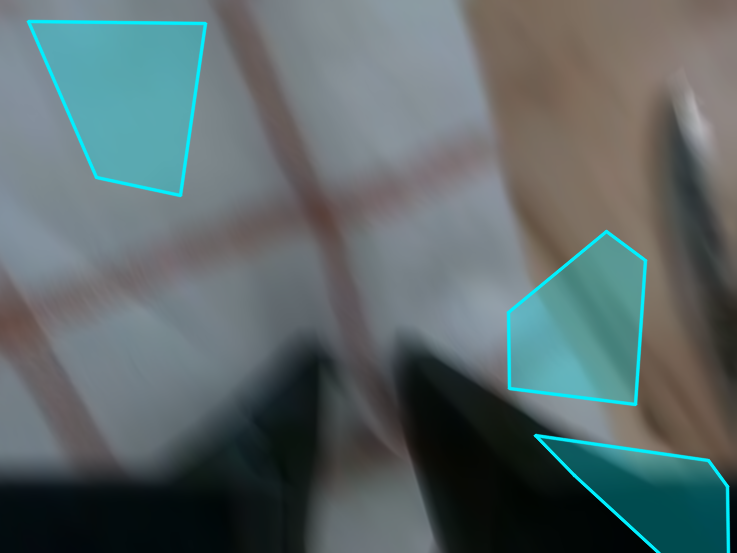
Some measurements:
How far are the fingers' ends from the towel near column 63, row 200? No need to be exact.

Approximately 7 centimetres.

